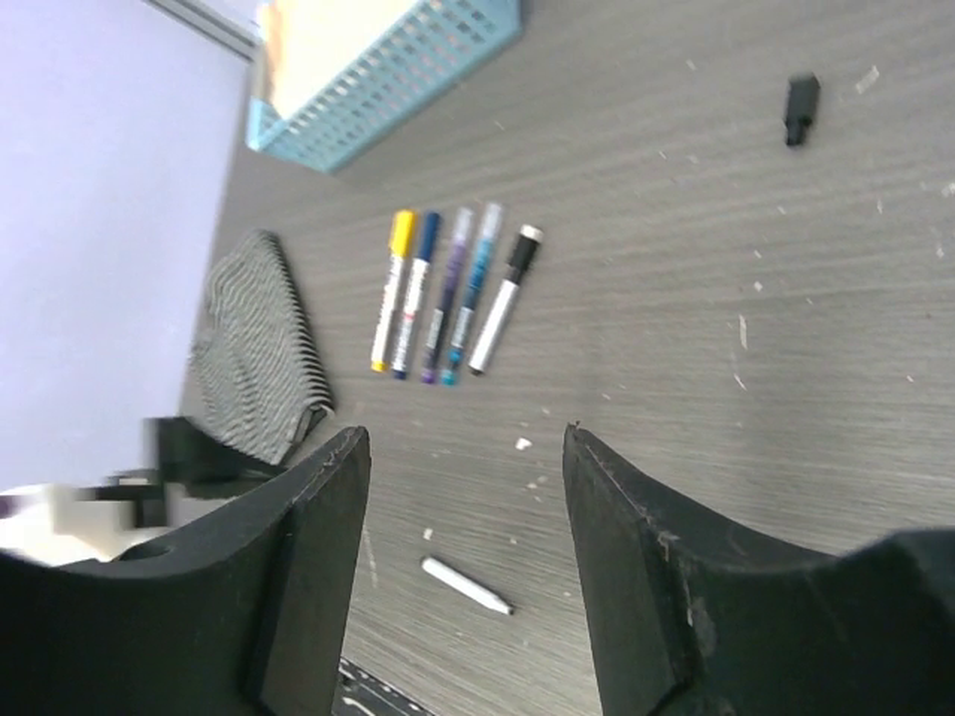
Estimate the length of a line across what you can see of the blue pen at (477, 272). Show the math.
Real span ≈ 14.0 cm
Endpoints: (447, 384), (496, 204)
Span in pixels = √((496 − 447)² + (384 − 204)²) = 187 px
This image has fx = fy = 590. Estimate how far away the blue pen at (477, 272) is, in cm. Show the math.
Depth = focal length × real span / span in pixels = 590 × 14.0 / 187 = 44.2 cm
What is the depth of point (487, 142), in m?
0.467
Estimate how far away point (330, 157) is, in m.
0.597
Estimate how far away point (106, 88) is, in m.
0.761
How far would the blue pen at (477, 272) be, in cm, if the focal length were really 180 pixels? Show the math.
Depth = focal length × real span / span in pixels = 180 × 14.0 / 187 = 13.5 cm
